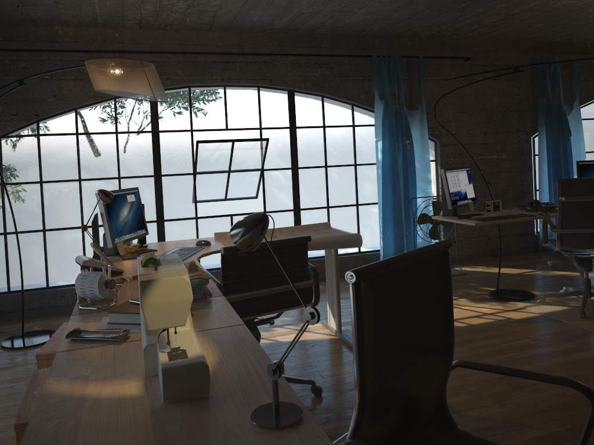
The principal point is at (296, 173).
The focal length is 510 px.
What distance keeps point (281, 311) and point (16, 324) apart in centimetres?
288

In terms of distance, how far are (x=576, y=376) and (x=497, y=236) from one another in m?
3.30

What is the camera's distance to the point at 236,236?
1026 mm

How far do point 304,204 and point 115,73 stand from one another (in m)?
13.7

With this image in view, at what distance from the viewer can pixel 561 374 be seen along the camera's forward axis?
281 centimetres

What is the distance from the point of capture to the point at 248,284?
2.48 metres

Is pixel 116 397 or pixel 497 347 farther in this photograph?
pixel 497 347

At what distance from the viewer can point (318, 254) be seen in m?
18.8

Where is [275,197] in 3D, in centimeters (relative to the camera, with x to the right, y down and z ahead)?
(-72, 81, 1695)

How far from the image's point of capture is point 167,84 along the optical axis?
4.77 m

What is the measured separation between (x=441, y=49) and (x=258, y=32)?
2.09 m

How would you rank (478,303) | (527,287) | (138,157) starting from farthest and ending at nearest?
(138,157), (527,287), (478,303)

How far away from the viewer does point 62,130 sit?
790 inches

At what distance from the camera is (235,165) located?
58.2 feet

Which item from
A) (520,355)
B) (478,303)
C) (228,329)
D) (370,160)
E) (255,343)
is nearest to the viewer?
(255,343)

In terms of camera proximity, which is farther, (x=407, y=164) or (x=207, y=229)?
(x=207, y=229)

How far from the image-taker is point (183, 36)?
481 centimetres

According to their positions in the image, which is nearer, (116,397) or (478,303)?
(116,397)

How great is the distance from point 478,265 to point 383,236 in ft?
3.88

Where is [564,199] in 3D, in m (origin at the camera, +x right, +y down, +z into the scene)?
(1.97, 0.19, 3.77)

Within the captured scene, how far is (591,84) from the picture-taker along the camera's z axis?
6361 millimetres

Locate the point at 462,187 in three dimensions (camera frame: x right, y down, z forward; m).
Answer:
(1.31, 0.12, 4.05)

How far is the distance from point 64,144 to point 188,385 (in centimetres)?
2085
